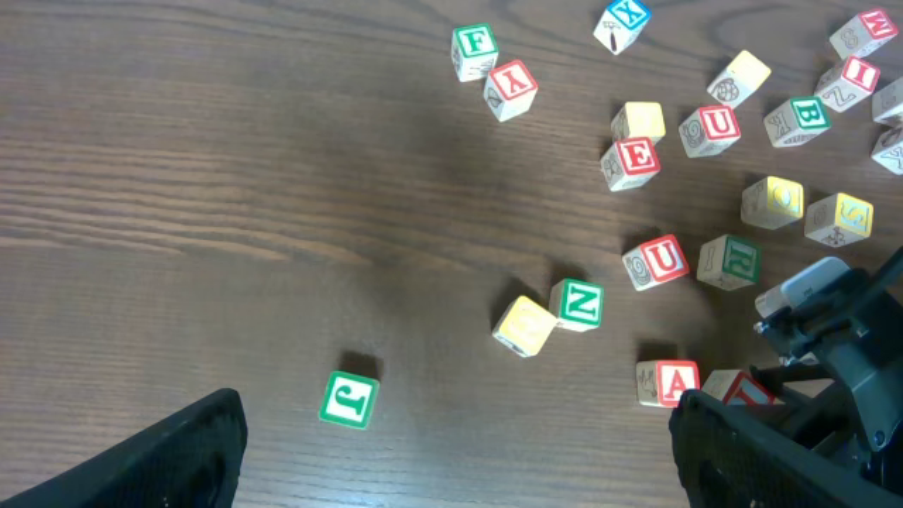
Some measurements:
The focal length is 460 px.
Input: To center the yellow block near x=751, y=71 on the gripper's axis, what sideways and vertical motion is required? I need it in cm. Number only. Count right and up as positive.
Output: +25.0, +4.3
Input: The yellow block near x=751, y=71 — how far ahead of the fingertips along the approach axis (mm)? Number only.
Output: 343
